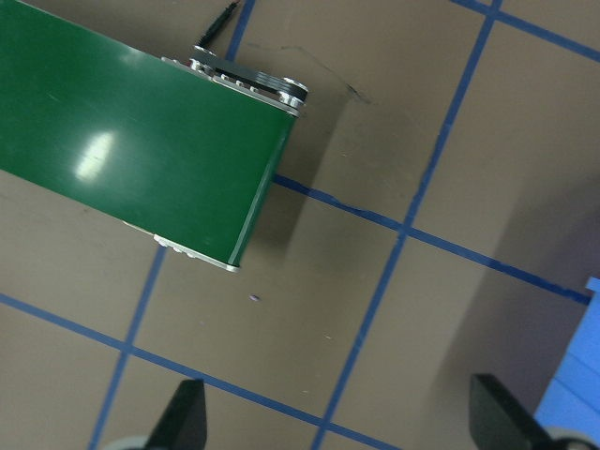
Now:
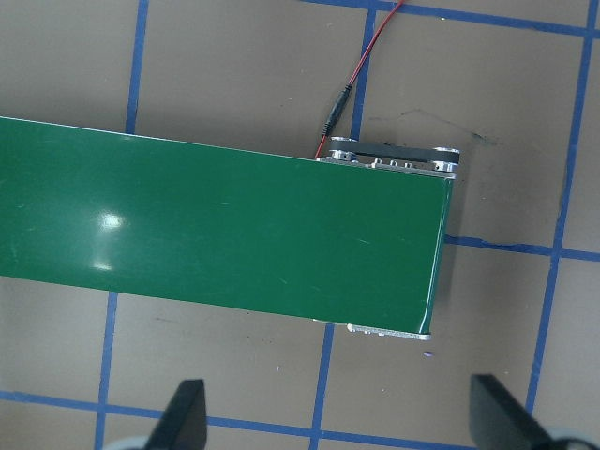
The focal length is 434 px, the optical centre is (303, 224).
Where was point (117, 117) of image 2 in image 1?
out of view
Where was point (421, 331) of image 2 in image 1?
[230, 262]
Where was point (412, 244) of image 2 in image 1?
[238, 171]
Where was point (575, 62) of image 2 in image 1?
[471, 38]
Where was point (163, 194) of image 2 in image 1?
[1, 58]
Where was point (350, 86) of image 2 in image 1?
[234, 4]
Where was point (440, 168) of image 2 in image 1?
[284, 100]
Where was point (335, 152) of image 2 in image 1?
[193, 62]
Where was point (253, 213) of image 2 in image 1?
[85, 99]
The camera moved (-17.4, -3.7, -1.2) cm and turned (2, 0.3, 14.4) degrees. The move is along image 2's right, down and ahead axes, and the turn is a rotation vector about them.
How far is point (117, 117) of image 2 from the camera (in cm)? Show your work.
Match in image 1: out of view, so can't triangulate
Estimated depth ≈ 46.8 cm
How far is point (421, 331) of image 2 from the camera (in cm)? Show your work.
Match in image 1: (230, 262)
Lens distortion: small
With the camera's turn undone = (230, 262) rotated by (-2, -0.3, -14.4) degrees = (241, 295)
Disparity in x = 241 - 421 = -180 px
Pixels from centre = 241 - 303 = -62 px
Depth = (focal length · move right - pixels from centre · move ahead) / disparity = (434 · (-17.4) - (-62) · (-1.2)) / (-180) = (-7551.6 - 74.4) / (-180) = -7626 / (-180) = 42.4 cm
